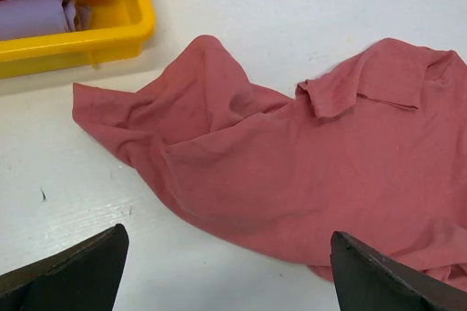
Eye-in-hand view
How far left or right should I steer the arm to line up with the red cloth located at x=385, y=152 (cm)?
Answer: Roughly 17.1 cm right.
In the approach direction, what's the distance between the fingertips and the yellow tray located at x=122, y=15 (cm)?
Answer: 29.4 cm.
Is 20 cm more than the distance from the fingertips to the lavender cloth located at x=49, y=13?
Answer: nope
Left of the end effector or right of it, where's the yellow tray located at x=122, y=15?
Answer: left
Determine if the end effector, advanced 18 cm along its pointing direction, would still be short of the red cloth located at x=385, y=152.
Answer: yep
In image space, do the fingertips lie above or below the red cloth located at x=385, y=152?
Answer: In the camera image, the fingertips are below the red cloth located at x=385, y=152.
